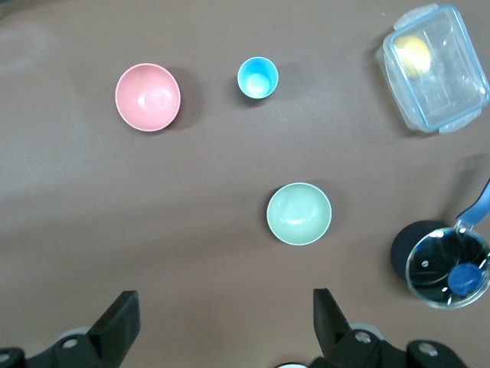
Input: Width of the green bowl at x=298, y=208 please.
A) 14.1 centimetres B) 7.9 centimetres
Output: A
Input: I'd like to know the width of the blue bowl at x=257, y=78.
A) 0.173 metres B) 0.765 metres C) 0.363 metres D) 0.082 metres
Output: D
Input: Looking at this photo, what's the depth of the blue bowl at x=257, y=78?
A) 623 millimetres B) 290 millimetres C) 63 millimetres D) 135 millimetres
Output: A
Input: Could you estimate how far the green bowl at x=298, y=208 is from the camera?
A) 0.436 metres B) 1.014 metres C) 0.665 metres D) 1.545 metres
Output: C
